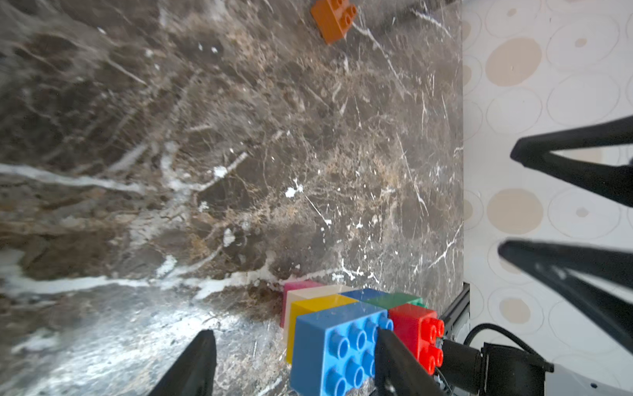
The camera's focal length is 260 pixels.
Estimate the camera's range to the lone orange brick at column 335, row 13. Tell me briefly.
Approximately 22.4 cm.
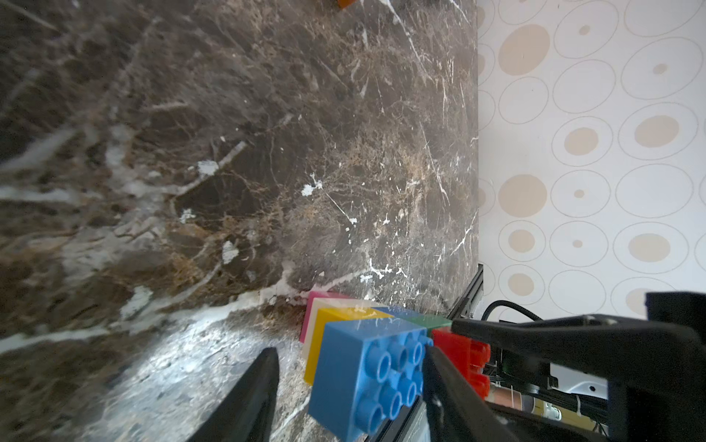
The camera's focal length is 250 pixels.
Estimate the camera's range to the point at column 608, row 293. Tell me briefly.
Approximately 57.5 cm.
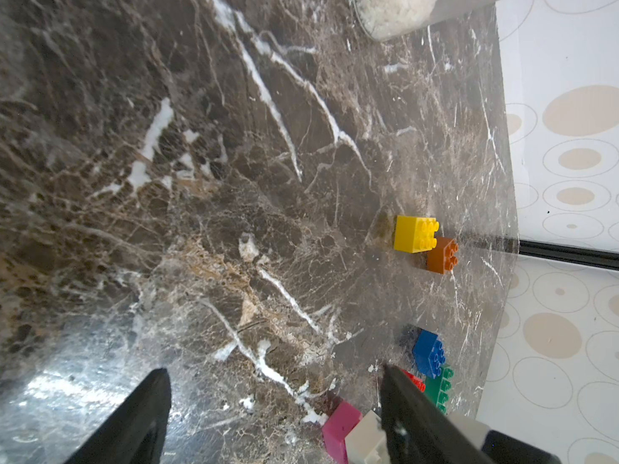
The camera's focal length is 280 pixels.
Estimate the camera's range to the point at column 317, row 326. Tell me briefly.
Approximately 21.8 cm.
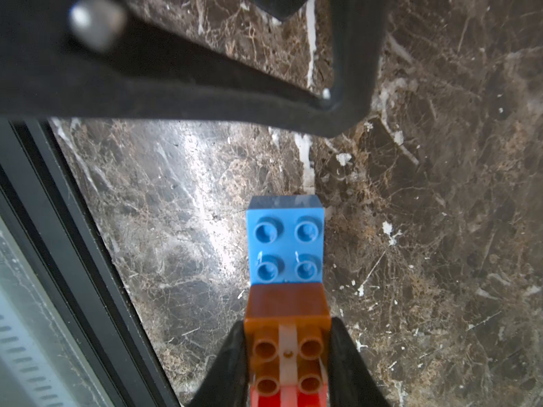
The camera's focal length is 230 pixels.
Estimate the camera's range to the orange brick at column 286, row 310. Tell me briefly.
Approximately 8.5 cm.
